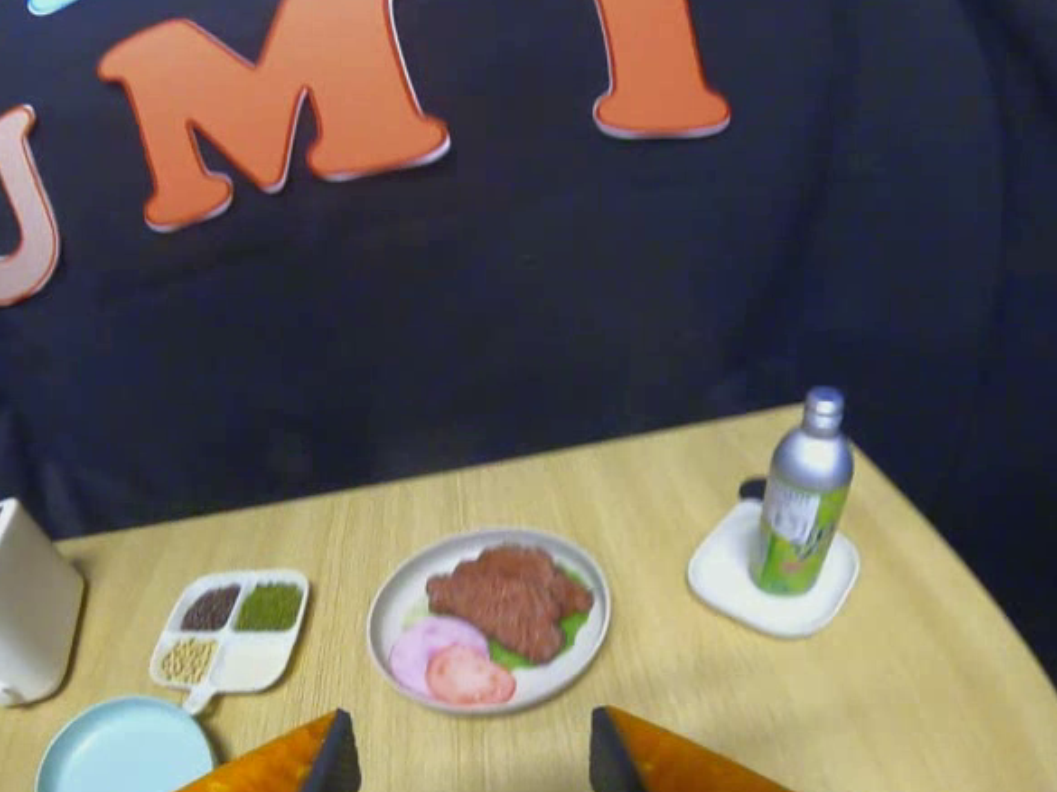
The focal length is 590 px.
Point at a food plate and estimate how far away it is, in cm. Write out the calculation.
Pixel: (488, 619)
Endpoints: (367, 622), (608, 622)
Apparent size = 608 - 367 = 241 px
Real size: about 20.5 cm
Distance = focal length * real size / apparent size = 590 * 20.5 / 241 = 50.2 cm
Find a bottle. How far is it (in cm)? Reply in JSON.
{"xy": [806, 498], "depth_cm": 35.9}
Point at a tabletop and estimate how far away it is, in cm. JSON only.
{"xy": [927, 711], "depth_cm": 31.3}
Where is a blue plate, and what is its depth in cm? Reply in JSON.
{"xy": [123, 760], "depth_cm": 40.4}
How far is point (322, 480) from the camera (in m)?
0.83
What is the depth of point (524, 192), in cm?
54.9
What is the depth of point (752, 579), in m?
0.46
